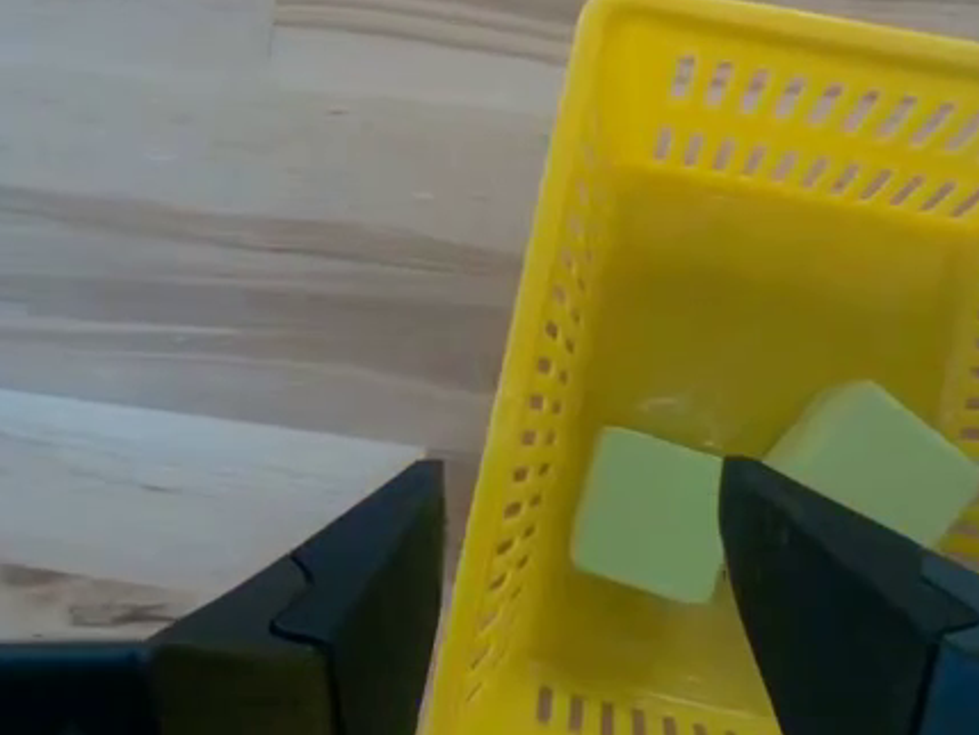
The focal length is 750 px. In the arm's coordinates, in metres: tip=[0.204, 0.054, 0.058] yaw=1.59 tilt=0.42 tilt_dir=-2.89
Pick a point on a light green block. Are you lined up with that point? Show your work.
Light green block: pixel (646, 530)
Where the gripper would land: (594, 465)
Offset right in the image ~ 0.011 m
Offset up in the image ~ -0.013 m
Image right, in the arm's axes = (cos(yaw), sin(yaw)) = (cos(1.59), sin(1.59)) = (-0.019, 1.000)
Image up, in the arm's axes = (-sin(yaw), cos(yaw)) = (-1.000, -0.019)
Move = offset right * image right + offset up * image up = 0.011 * (-0.019, 1.000) + (-0.013) * (-1.000, -0.019) = (0.013, 0.011) m
Goal = tip + move = (0.204, 0.054) + (0.013, 0.011) = (0.217, 0.065) m
Distance to move = sqrt(0.013**2 + 0.011**2) = 0.017 m
Lined up (within 0.02 m)? 0.017 < 0.02, so yes
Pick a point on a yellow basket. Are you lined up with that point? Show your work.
Yellow basket: pixel (909, 211)
Where the gripper would land: (594, 465)
Offset right in the image ~ 0.075 m
Offset up in the image ~ 0.059 m
Image right, in the arm's axes = (cos(yaw), sin(yaw)) = (cos(1.59), sin(1.59)) = (-0.019, 1.000)
Image up, in the arm's axes = (-sin(yaw), cos(yaw)) = (-1.000, -0.019)
Move = offset right * image right + offset up * image up = 0.075 * (-0.019, 1.000) + 0.059 * (-1.000, -0.019) = (-0.060, 0.074) m
Goal = tip + move = (0.204, 0.054) + (-0.060, 0.074) = (0.144, 0.128) m
Distance to move = sqrt((-0.060)**2 + 0.074**2) = 0.095 m
Lined up (within 0.02 m)? 0.095 >= 0.02, so no
